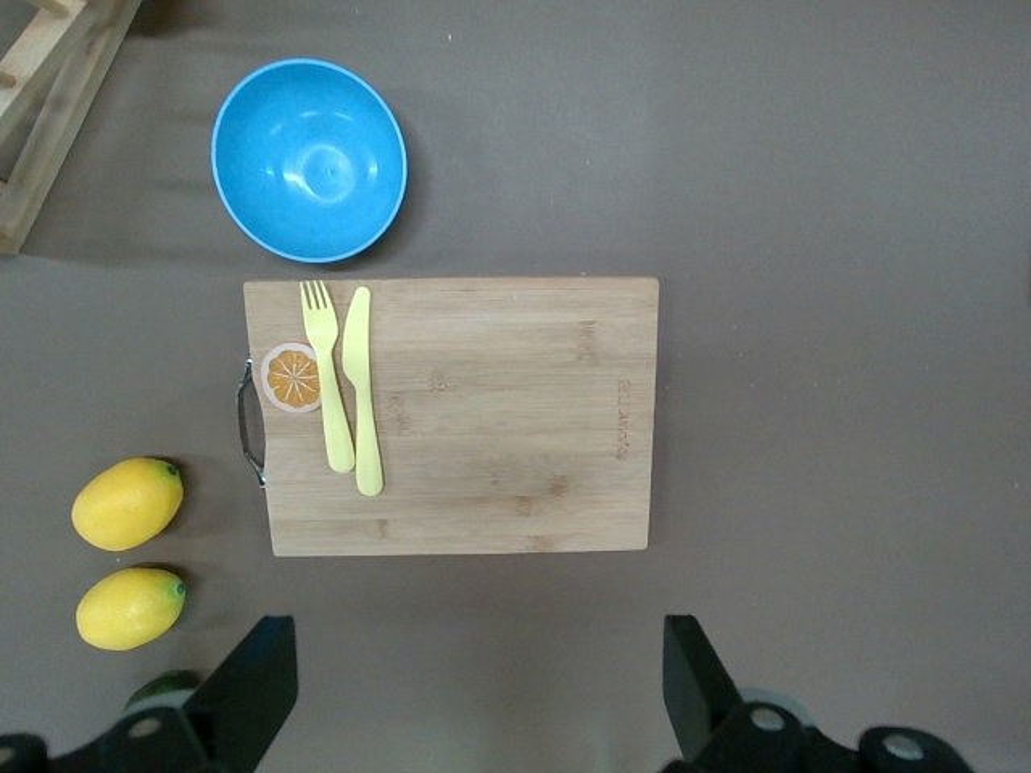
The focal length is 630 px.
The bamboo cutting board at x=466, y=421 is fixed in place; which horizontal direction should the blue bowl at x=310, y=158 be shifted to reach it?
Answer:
right
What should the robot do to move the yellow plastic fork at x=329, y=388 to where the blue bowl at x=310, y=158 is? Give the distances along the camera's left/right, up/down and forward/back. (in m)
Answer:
left by 0.004, up by 0.172, back by 0.036
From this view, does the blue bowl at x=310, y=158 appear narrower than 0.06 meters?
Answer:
no
